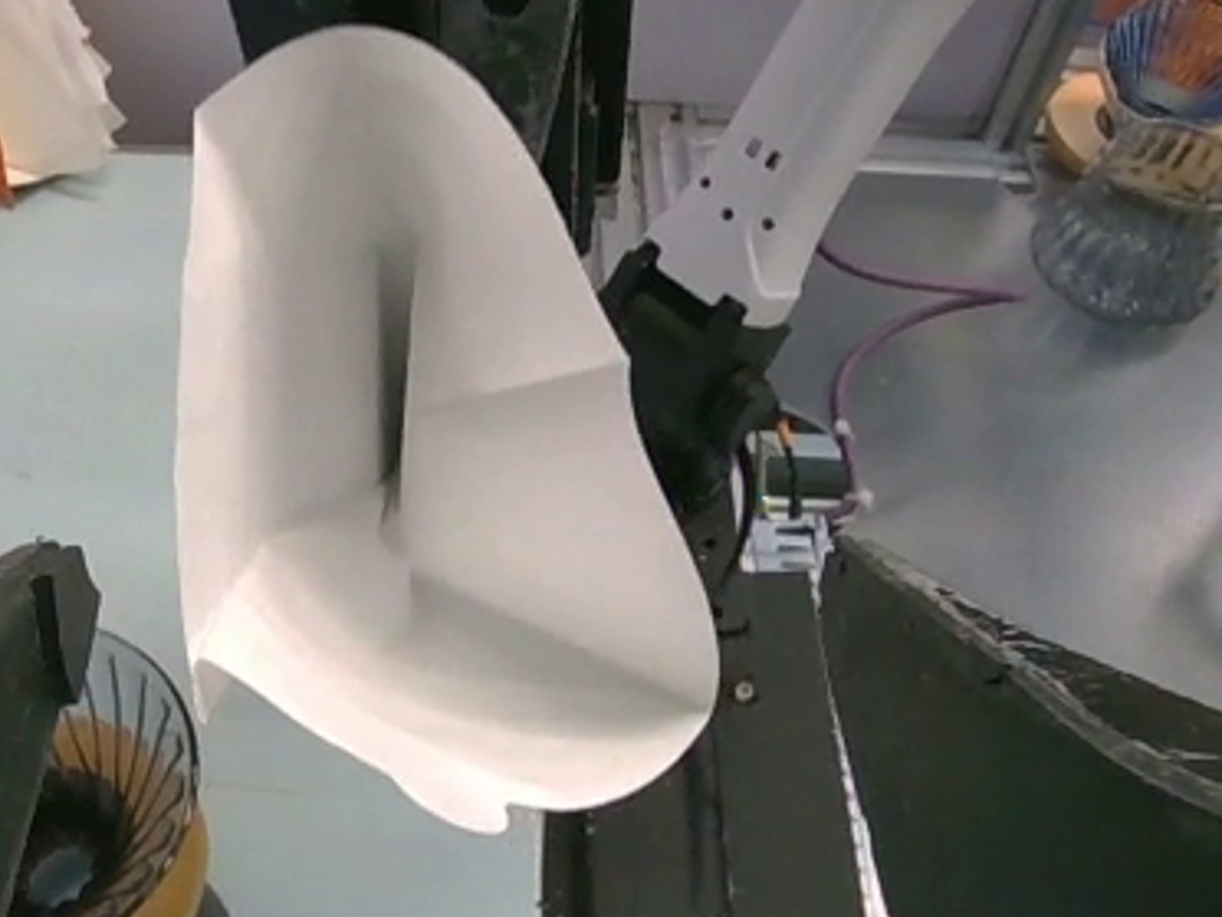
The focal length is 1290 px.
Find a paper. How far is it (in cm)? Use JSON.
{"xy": [435, 557], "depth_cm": 20.5}
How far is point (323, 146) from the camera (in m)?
0.188
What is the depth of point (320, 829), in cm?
57.0
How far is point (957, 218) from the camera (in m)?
0.836
